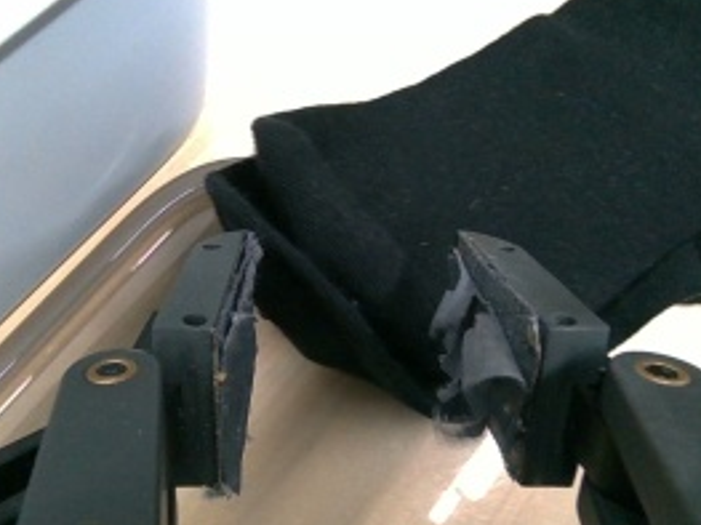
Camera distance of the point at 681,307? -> 16.6 cm
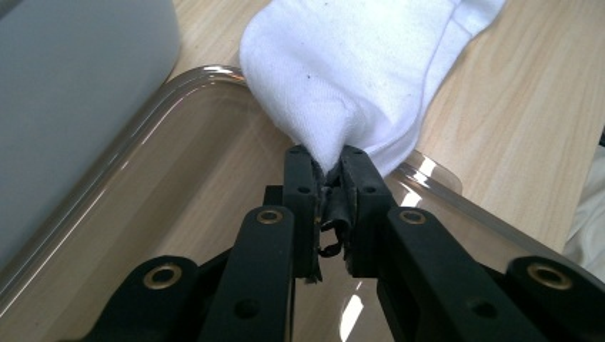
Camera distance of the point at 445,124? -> 15.5 cm
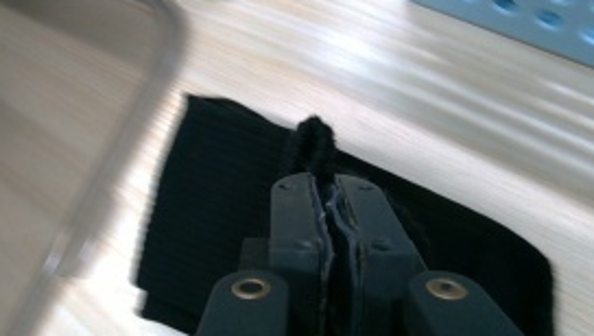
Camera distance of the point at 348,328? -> 8.4 cm
